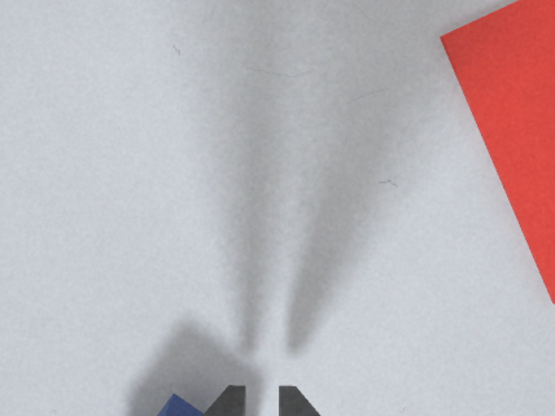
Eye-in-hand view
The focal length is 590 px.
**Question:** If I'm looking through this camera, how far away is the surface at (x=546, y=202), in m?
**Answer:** 0.154 m.

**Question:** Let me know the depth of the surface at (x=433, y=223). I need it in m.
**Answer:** 0.157 m.

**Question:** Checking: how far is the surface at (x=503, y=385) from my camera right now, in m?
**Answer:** 0.163 m.

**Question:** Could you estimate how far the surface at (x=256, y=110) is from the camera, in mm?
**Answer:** 153 mm.

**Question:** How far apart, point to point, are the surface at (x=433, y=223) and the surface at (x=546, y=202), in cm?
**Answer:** 2.9 cm.

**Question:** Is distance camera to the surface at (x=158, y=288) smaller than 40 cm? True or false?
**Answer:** True.

